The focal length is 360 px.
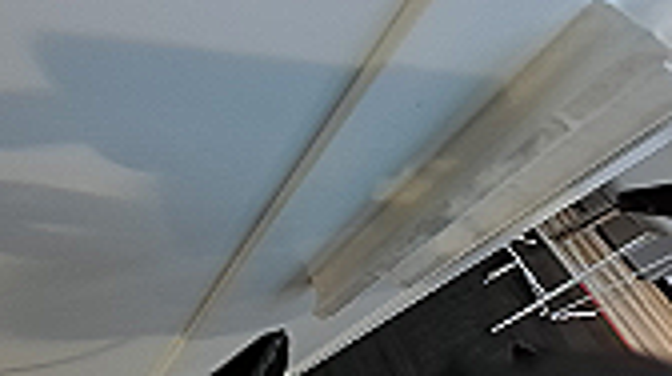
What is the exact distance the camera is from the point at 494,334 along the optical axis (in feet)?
5.45

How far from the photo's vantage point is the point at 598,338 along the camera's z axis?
6.792 feet

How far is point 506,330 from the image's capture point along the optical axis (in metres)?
1.72

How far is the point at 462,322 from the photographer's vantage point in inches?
63.40

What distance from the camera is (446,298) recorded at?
1.66 m

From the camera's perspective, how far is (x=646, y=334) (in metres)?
2.22
